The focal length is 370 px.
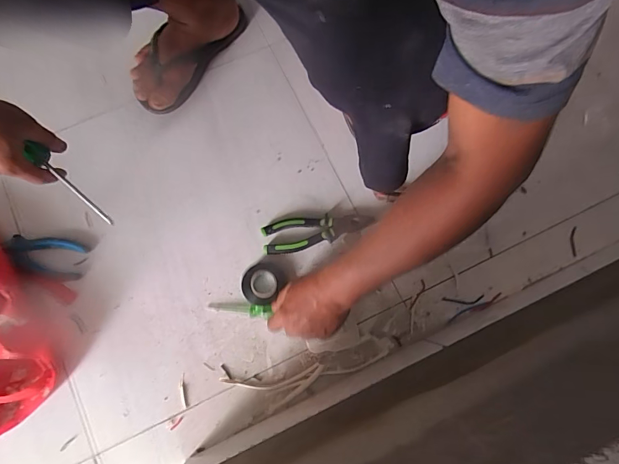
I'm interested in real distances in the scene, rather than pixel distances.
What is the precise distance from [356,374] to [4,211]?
0.61 metres

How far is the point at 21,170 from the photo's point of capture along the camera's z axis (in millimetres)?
443

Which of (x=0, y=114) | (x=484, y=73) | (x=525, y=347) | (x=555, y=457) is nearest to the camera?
(x=555, y=457)

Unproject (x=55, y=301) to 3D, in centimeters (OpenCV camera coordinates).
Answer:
(-38.0, 10.4, 55.9)

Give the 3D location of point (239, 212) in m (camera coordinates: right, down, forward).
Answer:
(-0.115, -0.032, 0.611)

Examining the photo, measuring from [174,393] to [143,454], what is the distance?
0.09m

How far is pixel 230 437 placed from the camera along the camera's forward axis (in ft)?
1.76

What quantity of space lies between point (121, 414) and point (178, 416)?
8.2 centimetres

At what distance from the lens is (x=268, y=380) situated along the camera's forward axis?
1.822ft

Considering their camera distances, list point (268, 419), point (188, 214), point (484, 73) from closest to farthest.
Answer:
1. point (484, 73)
2. point (268, 419)
3. point (188, 214)

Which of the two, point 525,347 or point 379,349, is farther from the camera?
point 379,349

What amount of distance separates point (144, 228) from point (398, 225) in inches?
16.73

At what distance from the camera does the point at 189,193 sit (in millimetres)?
626

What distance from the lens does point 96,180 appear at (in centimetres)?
61.9

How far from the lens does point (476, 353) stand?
0.40m

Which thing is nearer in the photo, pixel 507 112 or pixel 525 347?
pixel 507 112

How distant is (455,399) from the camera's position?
0.31 metres

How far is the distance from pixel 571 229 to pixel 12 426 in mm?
901

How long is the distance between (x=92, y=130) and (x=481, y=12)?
0.65 meters

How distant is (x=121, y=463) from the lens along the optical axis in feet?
1.73

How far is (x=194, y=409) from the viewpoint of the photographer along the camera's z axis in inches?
21.51

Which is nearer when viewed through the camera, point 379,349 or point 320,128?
point 379,349

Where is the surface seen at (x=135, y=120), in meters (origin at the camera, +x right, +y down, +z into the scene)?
(-0.308, -0.197, 0.660)
